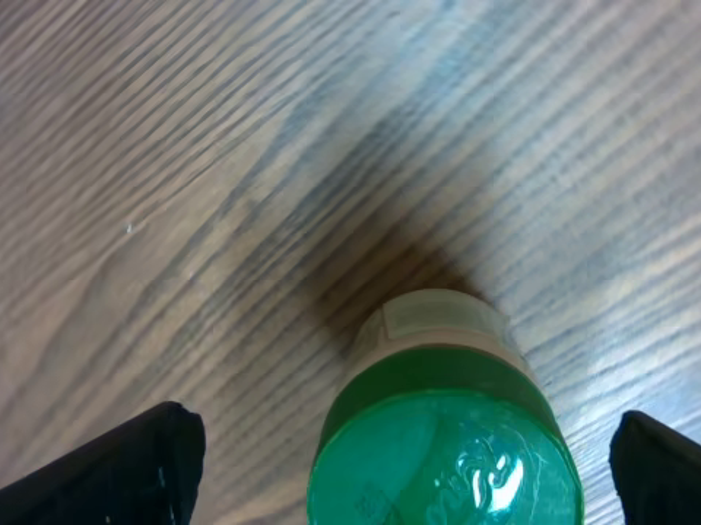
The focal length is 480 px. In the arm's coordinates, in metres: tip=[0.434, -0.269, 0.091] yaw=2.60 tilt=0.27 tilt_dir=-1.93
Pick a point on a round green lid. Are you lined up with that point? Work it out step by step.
Round green lid: pixel (444, 458)
Where the gripper would land: (401, 393)
Offset right in the picture ≈ 0.010 m
Offset up in the picture ≈ -0.014 m
Picture right, in the arm's axes = (cos(yaw), sin(yaw)) = (cos(2.60), sin(2.60)) = (-0.857, 0.516)
Picture up, in the arm's axes = (-sin(yaw), cos(yaw)) = (-0.516, -0.857)
Move = offset right * picture right + offset up * picture up = 0.010 * (-0.857, 0.516) + (-0.014) * (-0.516, -0.857) = (-0.001, 0.017) m
Goal = tip + move = (0.434, -0.269) + (-0.001, 0.017) = (0.433, -0.252) m
Length of the move = sqrt((-0.001)^2 + 0.017^2) = 0.017 m
Lined up (within 0.02 m)? 0.017 < 0.02, so yes
